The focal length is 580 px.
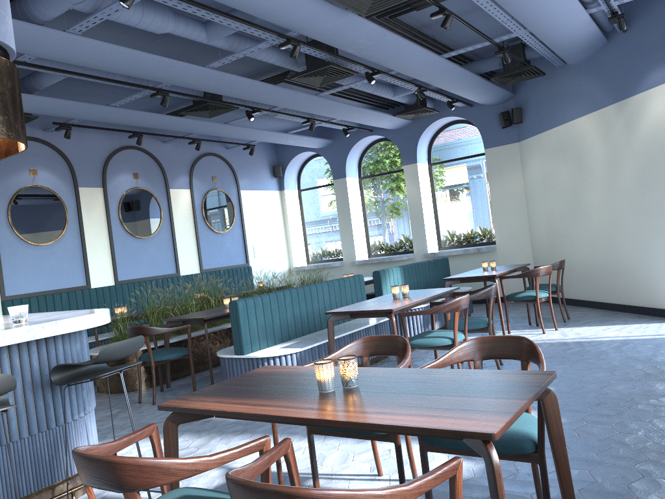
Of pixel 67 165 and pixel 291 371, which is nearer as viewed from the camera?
pixel 291 371

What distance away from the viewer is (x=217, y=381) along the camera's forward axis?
6397 millimetres

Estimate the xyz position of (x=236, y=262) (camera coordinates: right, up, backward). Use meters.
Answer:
(-1.88, -0.26, -11.25)

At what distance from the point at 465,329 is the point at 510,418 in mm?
3241

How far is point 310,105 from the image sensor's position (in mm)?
8324

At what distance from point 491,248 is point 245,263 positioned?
4.74 meters

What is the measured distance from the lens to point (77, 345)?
11.8 ft

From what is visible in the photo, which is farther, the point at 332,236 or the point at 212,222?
the point at 332,236

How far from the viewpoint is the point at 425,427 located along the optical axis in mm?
1701

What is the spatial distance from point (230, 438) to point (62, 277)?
5197mm

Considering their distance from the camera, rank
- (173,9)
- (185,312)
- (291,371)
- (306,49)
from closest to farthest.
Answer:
(291,371) < (173,9) < (306,49) < (185,312)

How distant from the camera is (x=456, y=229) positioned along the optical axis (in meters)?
10.9

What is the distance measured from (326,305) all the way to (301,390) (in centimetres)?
394

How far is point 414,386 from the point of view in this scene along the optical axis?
7.16ft

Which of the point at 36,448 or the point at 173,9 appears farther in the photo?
the point at 173,9

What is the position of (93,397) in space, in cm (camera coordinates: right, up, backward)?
(-157, -97, -378)

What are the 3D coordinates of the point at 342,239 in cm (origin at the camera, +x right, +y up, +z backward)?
(21, 21, -1179)

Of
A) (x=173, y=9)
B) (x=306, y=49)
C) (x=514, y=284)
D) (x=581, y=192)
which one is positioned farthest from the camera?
(x=514, y=284)

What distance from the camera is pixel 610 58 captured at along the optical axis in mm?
7256

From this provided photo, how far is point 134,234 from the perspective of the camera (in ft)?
30.7

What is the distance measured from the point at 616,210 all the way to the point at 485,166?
131 inches

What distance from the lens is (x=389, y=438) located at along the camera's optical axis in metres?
2.73

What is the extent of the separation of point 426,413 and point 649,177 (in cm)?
625
